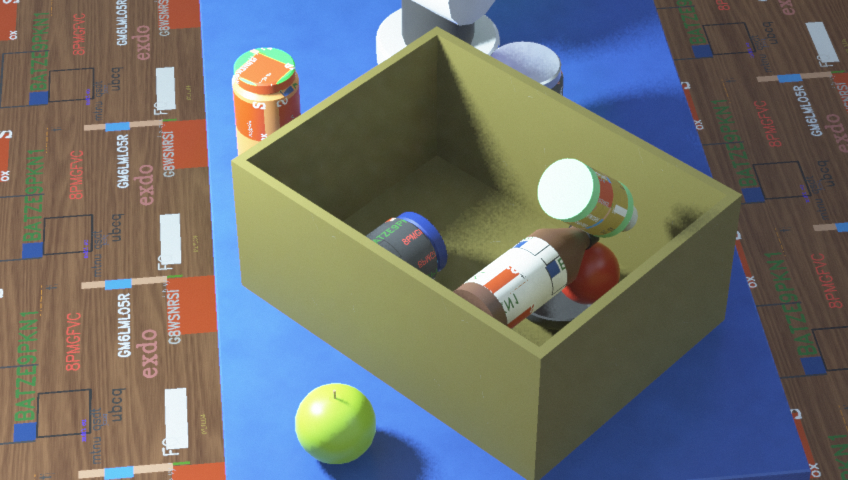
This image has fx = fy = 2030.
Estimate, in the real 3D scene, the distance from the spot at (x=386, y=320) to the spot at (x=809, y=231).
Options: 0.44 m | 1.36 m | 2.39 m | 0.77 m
1.36 m
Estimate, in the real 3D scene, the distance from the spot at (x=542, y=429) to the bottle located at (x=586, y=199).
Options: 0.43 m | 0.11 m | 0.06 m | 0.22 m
0.22 m
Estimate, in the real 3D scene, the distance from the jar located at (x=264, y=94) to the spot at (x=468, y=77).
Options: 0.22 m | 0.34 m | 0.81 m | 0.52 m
0.22 m
